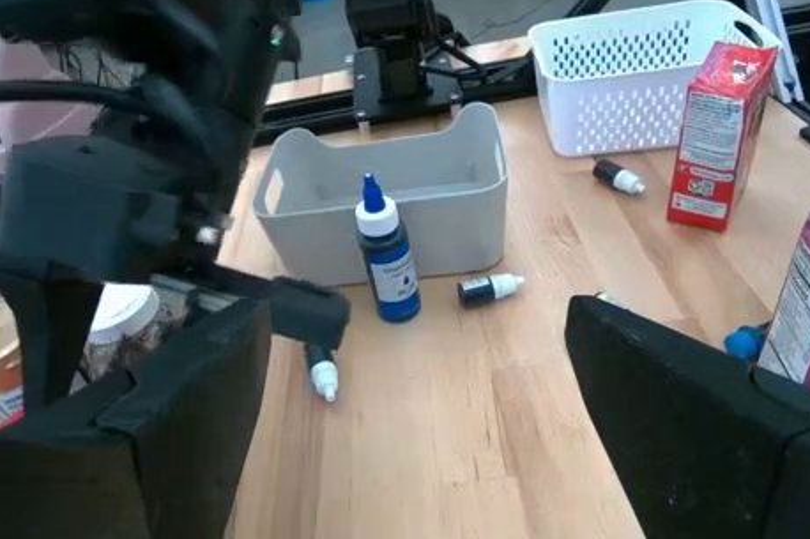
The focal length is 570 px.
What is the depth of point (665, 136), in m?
0.518
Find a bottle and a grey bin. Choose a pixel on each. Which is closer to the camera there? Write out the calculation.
Bottle: pixel (384, 241), depth ~ 37.5 cm
Grey bin: pixel (439, 170), depth ~ 51.0 cm
Comparison: 37.5 < 51.0
Closer: bottle
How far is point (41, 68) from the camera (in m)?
0.345
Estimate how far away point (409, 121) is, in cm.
66.4
